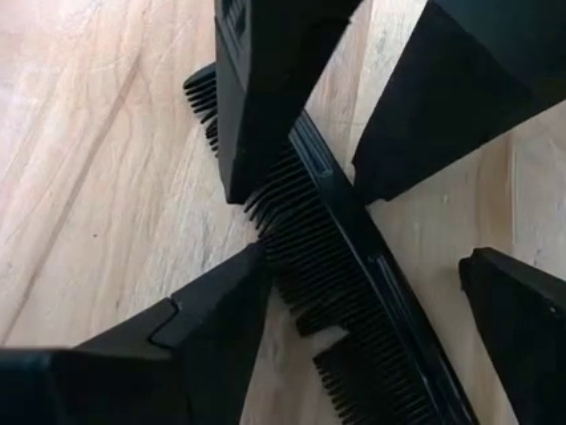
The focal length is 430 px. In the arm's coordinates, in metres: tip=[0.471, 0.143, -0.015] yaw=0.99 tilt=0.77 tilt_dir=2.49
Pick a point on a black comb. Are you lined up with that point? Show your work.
Black comb: at (384, 369)
Where the gripper would land if lowered straight down: (364, 261)
Error right in the image ≈ 0.005 m
Error up in the image ≈ -0.026 m
Image right, in the arm's axes = (cos(yaw), sin(yaw)) = (cos(0.99), sin(0.99)) = (0.549, 0.836)
Image up, in the arm's axes = (-sin(yaw), cos(yaw)) = (-0.836, 0.549)
Move = error right · image right + error up · image up = 0.005 · (0.549, 0.836) + (-0.026) · (-0.836, 0.549) = (0.024, -0.010) m
Goal = tip + move = (0.471, 0.143) + (0.024, -0.010) = (0.495, 0.133) m
Distance to move = √(0.024² + (-0.010)²) = 0.026 m
Lined up (within 0.02 m)? 0.026 ≥ 0.02, so no
